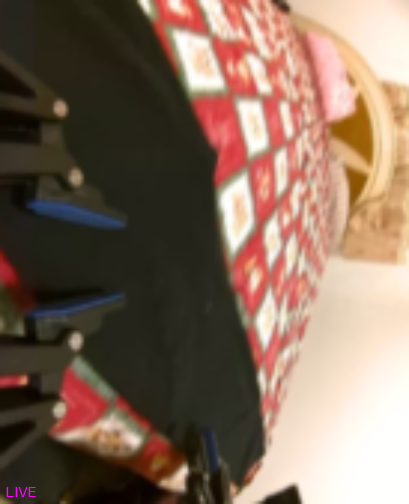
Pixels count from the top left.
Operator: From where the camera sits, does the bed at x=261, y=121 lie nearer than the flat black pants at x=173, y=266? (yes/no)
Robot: no
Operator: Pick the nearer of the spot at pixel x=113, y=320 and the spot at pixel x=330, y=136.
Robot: spot at pixel x=113, y=320
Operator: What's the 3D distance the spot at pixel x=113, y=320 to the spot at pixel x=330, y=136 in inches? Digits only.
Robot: 72.5
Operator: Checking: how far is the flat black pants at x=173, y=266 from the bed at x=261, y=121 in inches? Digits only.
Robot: 11.0
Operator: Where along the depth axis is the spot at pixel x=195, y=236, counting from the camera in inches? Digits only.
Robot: 7.4
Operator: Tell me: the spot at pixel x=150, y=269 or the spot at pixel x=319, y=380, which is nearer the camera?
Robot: spot at pixel x=150, y=269
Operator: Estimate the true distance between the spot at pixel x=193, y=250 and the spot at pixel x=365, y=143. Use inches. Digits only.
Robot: 70.5
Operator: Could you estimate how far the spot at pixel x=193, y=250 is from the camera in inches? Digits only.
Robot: 7.4
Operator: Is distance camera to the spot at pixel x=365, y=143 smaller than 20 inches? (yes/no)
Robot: no
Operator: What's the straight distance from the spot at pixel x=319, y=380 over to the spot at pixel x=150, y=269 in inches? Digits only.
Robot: 67.9
